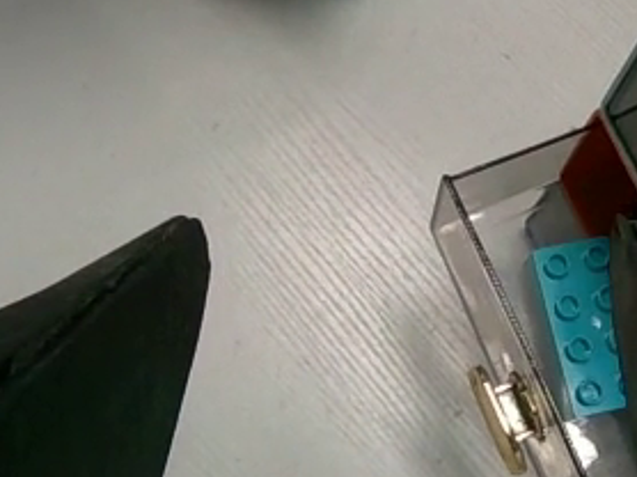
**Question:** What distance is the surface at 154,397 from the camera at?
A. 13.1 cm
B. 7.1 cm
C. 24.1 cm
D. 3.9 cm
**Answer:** A.

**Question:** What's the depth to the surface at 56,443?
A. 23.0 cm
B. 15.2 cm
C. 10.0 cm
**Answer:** C.

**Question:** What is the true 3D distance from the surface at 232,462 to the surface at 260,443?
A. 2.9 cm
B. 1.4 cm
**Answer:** B.

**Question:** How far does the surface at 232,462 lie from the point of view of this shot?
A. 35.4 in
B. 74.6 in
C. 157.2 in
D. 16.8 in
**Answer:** D.

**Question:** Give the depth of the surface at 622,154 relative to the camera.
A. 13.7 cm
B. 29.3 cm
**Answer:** B.

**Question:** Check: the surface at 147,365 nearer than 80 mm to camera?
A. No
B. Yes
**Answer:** A.

